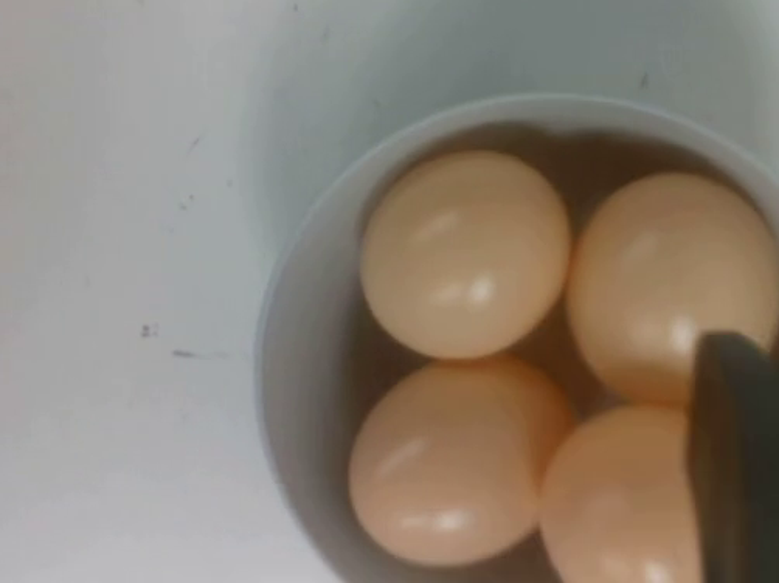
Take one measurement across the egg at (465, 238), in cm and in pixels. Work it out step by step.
True size ≈ 4.5 cm
Edge pixels: (465, 152), (465, 357)
Size in pixels = 357 - 152 = 205 px
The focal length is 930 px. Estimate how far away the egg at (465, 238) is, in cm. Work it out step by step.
Depth = focal length * true size / size in pixels = 930 * 4.5 / 205 = 20.4 cm
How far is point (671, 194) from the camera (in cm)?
19.1
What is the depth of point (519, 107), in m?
0.201
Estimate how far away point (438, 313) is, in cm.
19.3
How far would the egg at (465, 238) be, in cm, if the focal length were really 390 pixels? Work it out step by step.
Depth = focal length * true size / size in pixels = 390 * 4.5 / 205 = 8.6 cm
